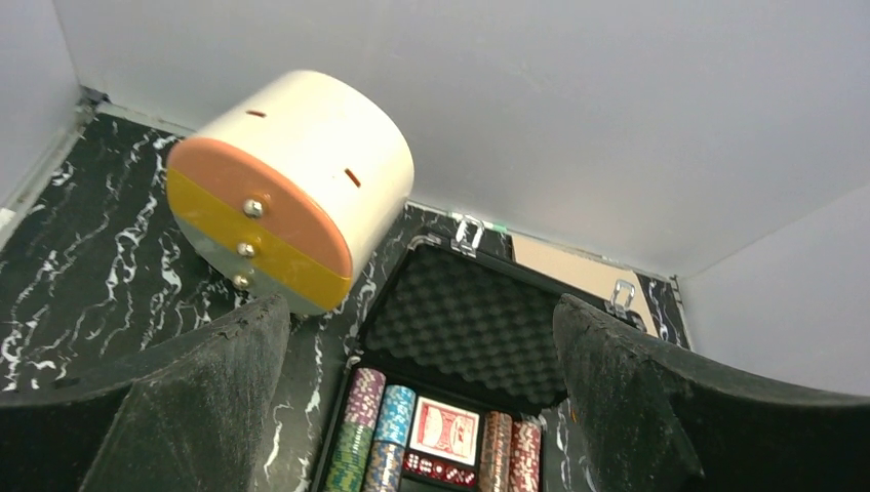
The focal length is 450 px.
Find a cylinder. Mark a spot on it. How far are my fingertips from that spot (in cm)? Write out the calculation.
Where the fingertips would meet: at (419, 303), depth ≈ 14.9 cm
Cylinder: at (298, 205), depth ≈ 40.8 cm
Ahead = object depth - fingertip depth = 40.8 - 14.9 = 25.9 cm
Right of the fingertips ≈ -11.6 cm
Down from the fingertips ≈ -5.9 cm
Straight-line distance = √(ahead² + right² + down²) = √(25.9² + (-11.6)² + (-5.9)²) = 29.0 cm
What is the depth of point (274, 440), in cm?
51.4
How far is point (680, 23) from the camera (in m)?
0.54
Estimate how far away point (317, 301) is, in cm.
51.3
